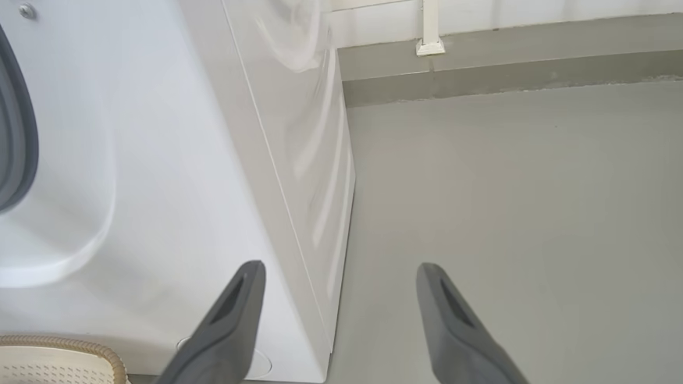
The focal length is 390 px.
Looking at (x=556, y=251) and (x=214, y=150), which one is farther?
(x=556, y=251)

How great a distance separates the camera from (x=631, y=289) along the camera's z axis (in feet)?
1.482

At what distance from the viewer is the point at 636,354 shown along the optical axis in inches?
15.59

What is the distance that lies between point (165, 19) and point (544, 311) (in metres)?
0.481

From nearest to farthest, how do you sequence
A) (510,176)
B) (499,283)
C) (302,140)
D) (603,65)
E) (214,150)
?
(214,150)
(302,140)
(499,283)
(510,176)
(603,65)

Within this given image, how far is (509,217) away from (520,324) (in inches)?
7.03

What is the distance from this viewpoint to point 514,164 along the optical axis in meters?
0.655

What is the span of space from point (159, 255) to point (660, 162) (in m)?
0.719

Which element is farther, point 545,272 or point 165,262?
point 545,272

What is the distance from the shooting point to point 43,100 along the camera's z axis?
234mm

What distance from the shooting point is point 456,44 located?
35.41 inches

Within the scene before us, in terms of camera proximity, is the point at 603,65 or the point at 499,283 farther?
the point at 603,65

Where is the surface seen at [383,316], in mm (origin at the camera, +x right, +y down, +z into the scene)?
(55, 161, 485)

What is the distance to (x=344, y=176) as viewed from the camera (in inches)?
22.65

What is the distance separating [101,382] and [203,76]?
41.0 cm

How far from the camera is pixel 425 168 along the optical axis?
68.9 cm

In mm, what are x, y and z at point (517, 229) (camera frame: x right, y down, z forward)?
(254, 55, 552)

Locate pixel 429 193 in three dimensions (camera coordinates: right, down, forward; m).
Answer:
(0.148, 0.004, 0.639)

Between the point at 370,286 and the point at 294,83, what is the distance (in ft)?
1.006

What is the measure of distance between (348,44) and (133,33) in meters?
0.866

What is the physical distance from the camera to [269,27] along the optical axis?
275 mm

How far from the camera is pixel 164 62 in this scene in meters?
0.184

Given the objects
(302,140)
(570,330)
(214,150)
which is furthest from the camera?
(570,330)
